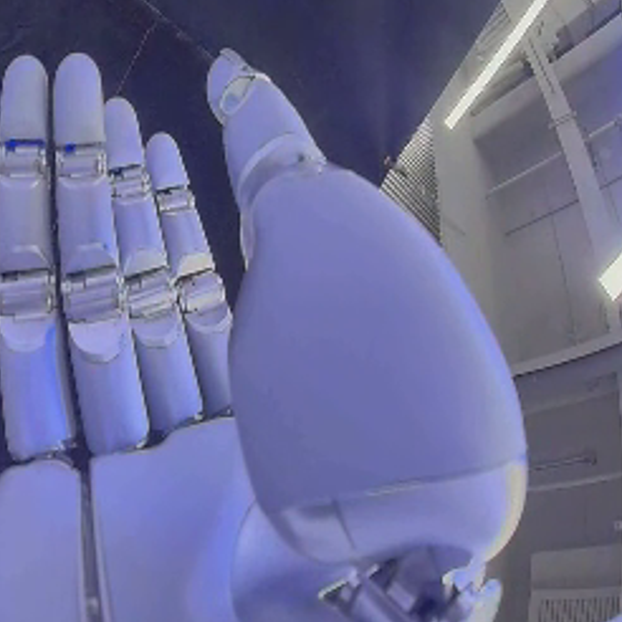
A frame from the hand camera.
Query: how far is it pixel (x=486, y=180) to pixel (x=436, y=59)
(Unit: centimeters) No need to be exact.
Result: 231cm
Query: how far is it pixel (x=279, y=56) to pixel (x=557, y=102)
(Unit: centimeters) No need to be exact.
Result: 267cm
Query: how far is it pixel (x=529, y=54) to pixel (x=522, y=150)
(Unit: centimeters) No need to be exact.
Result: 69cm
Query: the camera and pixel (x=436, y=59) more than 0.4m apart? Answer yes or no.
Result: Yes
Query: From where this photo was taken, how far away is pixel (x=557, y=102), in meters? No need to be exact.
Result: 2.23m
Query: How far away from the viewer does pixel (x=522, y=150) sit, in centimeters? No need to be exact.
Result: 266cm
